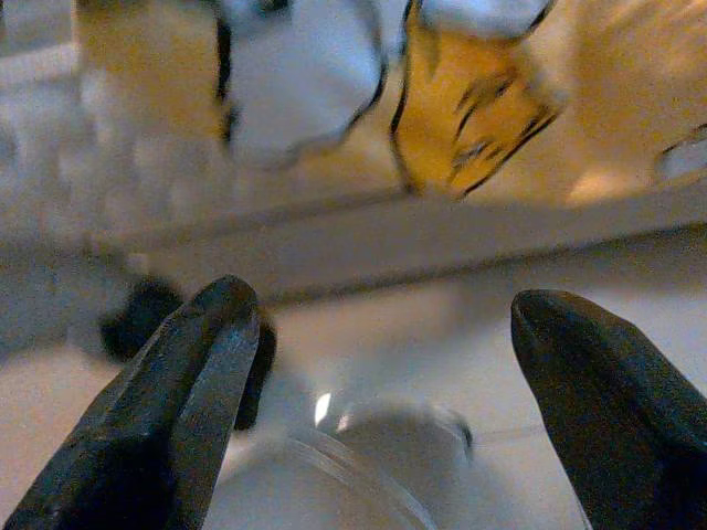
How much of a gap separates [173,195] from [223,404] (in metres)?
0.412

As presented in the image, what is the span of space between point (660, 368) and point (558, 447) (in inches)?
1.09

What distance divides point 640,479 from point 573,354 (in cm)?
2.0

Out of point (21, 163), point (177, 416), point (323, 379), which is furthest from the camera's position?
point (323, 379)

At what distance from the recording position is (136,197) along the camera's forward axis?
1.456 ft

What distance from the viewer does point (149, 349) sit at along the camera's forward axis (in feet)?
0.233

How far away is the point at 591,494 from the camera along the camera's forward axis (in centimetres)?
7.5

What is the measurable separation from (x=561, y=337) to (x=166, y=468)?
2.66 inches

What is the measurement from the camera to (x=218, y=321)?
8.0 centimetres

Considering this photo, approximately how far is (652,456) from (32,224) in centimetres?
54.7

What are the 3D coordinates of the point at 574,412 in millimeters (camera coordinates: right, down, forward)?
(39, 26, 78)

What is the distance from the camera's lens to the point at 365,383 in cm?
64.7

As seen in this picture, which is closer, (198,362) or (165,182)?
(198,362)

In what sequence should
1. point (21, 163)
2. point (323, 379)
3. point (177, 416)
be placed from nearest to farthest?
point (177, 416), point (21, 163), point (323, 379)

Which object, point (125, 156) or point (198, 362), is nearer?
point (198, 362)

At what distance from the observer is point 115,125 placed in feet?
1.185

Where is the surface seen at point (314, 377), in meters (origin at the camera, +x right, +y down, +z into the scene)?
(-0.056, 0.172, 0.664)

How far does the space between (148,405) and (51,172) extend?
1.397 feet

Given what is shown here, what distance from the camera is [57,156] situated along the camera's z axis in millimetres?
384

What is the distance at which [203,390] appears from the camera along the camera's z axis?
70 mm

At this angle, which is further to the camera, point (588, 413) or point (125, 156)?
point (125, 156)

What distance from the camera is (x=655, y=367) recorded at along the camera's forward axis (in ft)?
0.221

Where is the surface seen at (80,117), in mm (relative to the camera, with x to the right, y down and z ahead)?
(-213, -112, 351)
